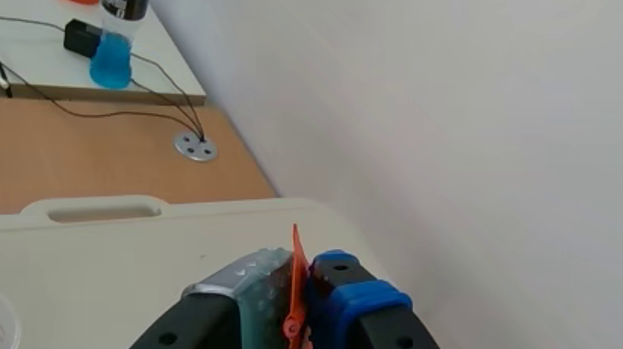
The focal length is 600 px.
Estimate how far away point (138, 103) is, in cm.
103.3
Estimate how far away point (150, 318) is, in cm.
48.8
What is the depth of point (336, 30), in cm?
87.6
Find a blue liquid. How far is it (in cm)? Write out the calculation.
Position in the image: (112, 59)
Endpoints: (110, 33), (110, 88)
Apparent size = 88 - 33 = 55 px
True size ~ 9.0 cm
Distance = focal length * true size / apparent size = 600 * 9.0 / 55 = 98.2 cm
